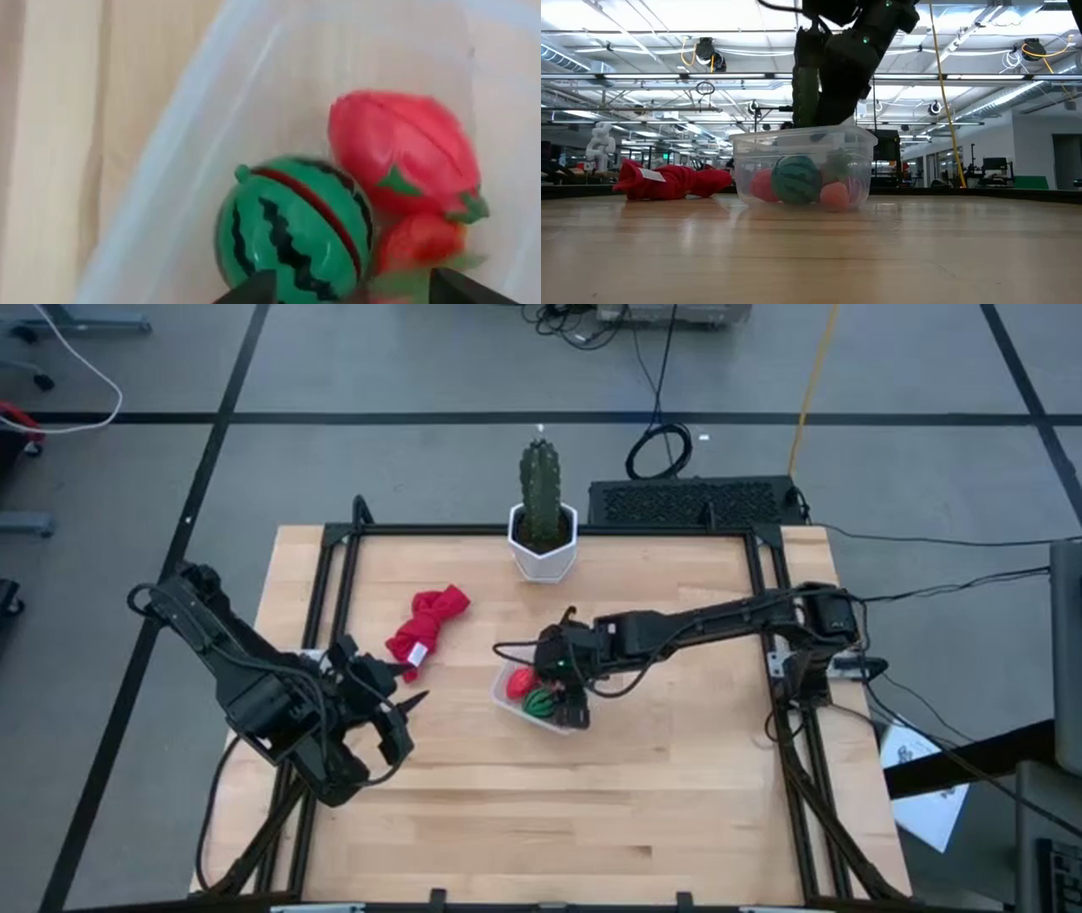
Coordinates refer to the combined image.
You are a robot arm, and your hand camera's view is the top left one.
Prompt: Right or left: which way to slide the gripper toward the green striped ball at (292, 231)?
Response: left

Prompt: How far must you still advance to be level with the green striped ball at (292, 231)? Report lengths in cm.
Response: approximately 3.0 cm

